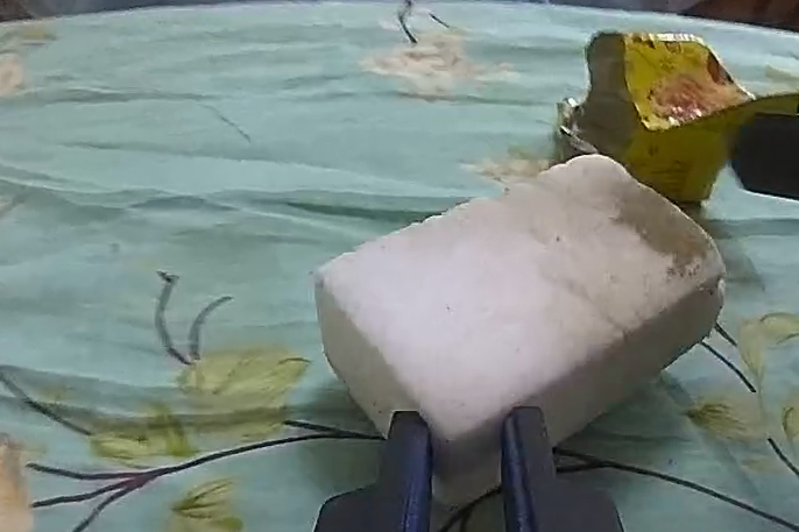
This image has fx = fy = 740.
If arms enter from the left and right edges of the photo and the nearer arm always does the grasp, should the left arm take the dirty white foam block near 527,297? No
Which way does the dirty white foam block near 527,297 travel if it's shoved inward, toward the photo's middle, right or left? Left
